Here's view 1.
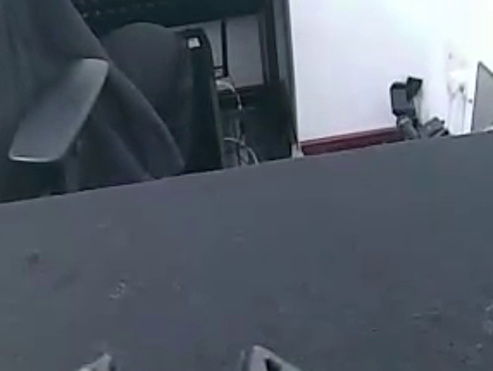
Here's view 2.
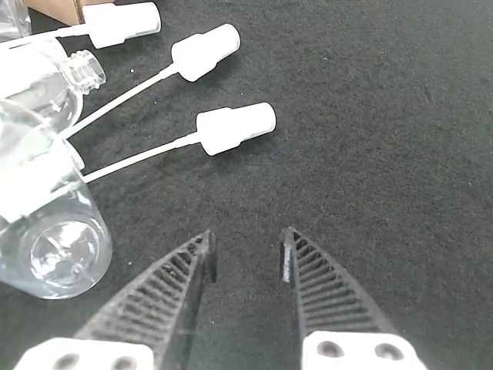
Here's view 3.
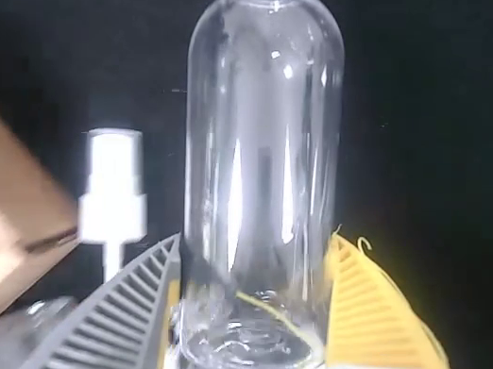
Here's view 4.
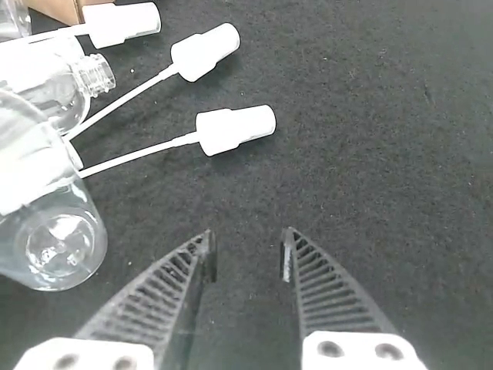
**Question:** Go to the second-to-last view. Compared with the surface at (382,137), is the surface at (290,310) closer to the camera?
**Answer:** yes

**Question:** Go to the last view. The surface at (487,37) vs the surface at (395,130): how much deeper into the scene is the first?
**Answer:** 54 mm behind.

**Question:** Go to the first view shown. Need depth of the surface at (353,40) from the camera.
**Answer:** 1467 mm.

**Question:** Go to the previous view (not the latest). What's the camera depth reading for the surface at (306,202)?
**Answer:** The depth is 112 mm.

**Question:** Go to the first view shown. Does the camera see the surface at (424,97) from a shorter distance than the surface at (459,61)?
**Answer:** no

